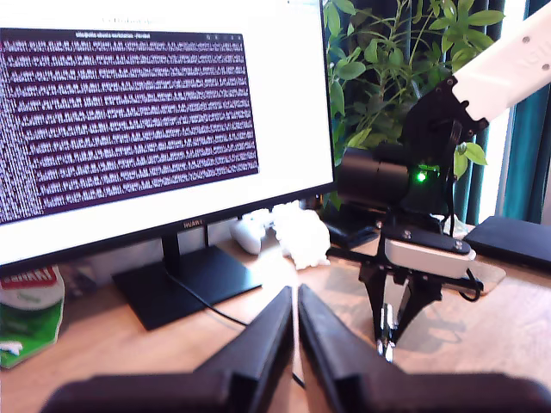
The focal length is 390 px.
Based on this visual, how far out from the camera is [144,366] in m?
0.446

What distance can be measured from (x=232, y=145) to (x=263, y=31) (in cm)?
16.8

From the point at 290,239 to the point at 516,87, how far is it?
0.410 meters

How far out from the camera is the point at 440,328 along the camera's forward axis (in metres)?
0.496

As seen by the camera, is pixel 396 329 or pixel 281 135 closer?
pixel 396 329

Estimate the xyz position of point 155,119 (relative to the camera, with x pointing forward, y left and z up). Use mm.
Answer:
(490, 163, 120)

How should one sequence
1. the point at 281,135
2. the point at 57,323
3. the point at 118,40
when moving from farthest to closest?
the point at 281,135 > the point at 57,323 > the point at 118,40

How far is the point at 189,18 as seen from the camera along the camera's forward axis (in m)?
0.494

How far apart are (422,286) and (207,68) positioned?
0.383 meters

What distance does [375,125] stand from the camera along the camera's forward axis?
729mm

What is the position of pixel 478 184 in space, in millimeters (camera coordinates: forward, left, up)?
(1819, -897, 139)

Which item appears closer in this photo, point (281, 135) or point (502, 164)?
point (281, 135)

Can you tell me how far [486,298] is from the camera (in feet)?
1.821

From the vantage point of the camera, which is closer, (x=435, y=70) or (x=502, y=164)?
(x=435, y=70)

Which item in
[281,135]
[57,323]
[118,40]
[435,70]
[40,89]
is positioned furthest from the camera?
[435,70]

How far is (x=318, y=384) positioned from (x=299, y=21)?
60.0cm

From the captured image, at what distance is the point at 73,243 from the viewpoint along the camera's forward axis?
46.1cm

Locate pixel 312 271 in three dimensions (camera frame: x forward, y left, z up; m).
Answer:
(0.652, -0.047, -0.096)

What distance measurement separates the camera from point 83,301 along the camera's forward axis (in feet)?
1.911

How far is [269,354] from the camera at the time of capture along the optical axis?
0.282 ft

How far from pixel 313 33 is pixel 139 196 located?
36.7 cm

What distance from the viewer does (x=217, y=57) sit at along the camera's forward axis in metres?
0.523

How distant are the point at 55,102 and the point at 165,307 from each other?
292 mm
